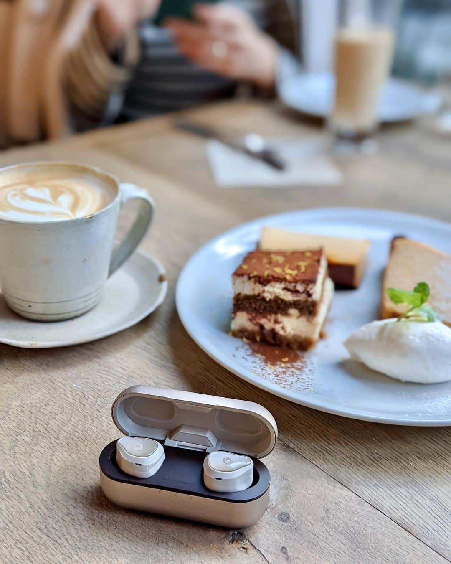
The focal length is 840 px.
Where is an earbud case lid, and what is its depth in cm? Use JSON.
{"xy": [196, 420], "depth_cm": 38.8}
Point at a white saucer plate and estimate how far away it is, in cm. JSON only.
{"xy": [389, 102], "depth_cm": 82.8}
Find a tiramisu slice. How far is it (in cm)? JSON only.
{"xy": [282, 297], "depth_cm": 46.5}
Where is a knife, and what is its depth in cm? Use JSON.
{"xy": [243, 145], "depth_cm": 72.8}
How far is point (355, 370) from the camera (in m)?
0.442
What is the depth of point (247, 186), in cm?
65.7
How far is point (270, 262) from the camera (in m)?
0.475
